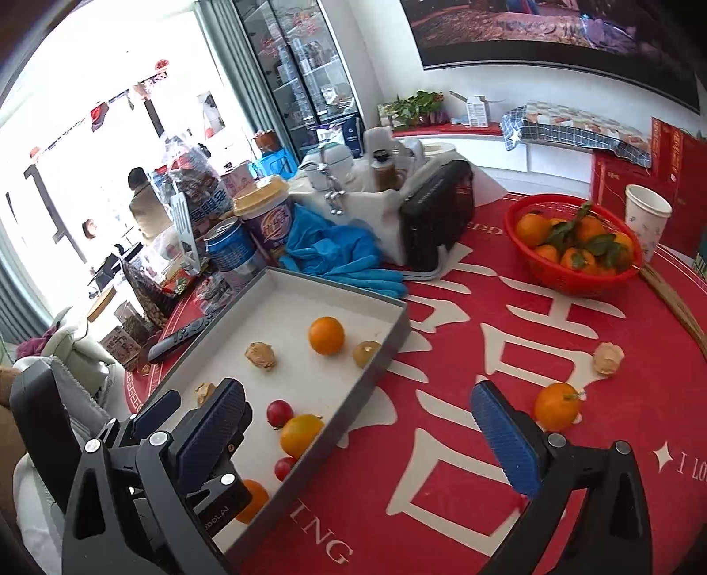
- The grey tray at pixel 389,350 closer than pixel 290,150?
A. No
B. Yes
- B.
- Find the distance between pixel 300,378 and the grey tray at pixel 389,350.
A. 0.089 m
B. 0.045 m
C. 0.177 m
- A.
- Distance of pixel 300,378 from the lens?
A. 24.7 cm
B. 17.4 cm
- A.
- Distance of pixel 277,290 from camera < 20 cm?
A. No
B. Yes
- A.
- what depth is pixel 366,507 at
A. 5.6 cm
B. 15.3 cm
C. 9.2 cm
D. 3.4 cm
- B.
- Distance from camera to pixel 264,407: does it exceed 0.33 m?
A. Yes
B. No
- B.
